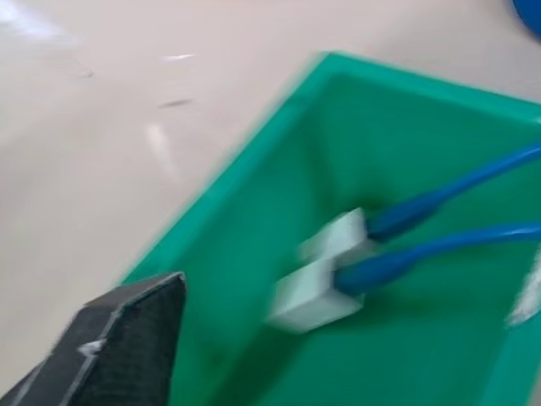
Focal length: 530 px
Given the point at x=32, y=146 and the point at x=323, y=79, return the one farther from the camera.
The point at x=32, y=146
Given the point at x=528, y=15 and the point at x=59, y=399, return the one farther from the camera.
The point at x=528, y=15
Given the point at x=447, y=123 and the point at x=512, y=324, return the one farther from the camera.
The point at x=447, y=123
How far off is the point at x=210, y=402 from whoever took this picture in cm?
About 19.6cm
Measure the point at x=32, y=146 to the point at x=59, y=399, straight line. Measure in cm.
About 31.4cm
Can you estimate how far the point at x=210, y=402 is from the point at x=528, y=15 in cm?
About 27.1cm
